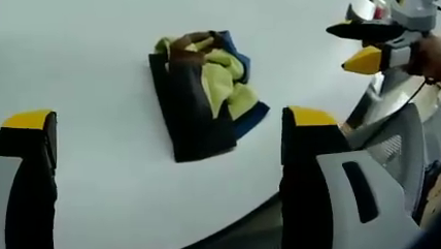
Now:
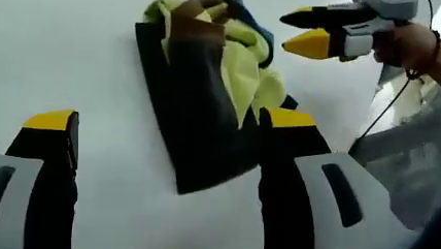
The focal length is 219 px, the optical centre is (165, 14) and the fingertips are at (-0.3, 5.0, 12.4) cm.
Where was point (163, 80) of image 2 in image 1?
[167, 91]
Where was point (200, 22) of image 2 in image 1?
[187, 51]
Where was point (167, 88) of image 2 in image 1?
[169, 96]
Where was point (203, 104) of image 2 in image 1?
[189, 101]
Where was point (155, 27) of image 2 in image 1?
[161, 56]
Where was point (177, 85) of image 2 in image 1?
[173, 90]
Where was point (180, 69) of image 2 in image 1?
[174, 82]
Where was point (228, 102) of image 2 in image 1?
[205, 102]
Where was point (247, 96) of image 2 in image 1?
[221, 98]
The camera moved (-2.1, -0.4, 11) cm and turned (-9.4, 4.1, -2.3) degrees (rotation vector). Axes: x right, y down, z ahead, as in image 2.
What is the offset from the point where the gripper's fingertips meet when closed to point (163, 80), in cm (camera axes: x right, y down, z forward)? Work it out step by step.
Same point in image 1: (167, 91)
Lens distortion: too large to triangulate
Estimated depth ≈ 19.9 cm
Right of the camera = (x − centre x) × depth / focal length = (163 − 165) × 19.9 / 219 = -0.2 cm
Down from the camera = (y − centre y) × depth / focal length = (80 − 14) × 19.9 / 219 = 6.0 cm
Offset = (right, down, depth) − fingertips = (-0.2, 6.0, 19.9) − (-0.3, 5.0, 12.4) = (0.1, 1.0, 7.5) cm
Would the fingertips close on that exact spot? no
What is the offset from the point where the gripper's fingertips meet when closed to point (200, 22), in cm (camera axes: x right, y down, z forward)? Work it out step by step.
Same point in image 1: (187, 51)
Lens distortion: small
Without the rotation = (187, 51) rotated by (9.4, -4.1, 2.3) degrees = (170, 15)
Parallax in x = 170 − 200 = -30 px
Pixels from centre = 170 − 165 = 5 px
Depth = (focal length × move right − pixels from centre × move ahead) / parallax = (219 × (-2.1) − 5 × 11) / (-30) = (-459.9 − 55) / (-30) = -514.9 / (-30) = 17.2 cm
Right of the camera = (x − centre x) × depth / focal length = (200 − 165) × 17.2 / 219 = 2.7 cm
Down from the camera = (y − centre y) × depth / focal length = (22 − 14) × 17.2 / 219 = 0.6 cm
Offset = (right, down, depth) − fingertips = (2.7, 0.6, 17.2) − (-0.3, 5.0, 12.4) = (3.0, -4.4, 4.8) cm
Would the fingertips close on that exact spot? no
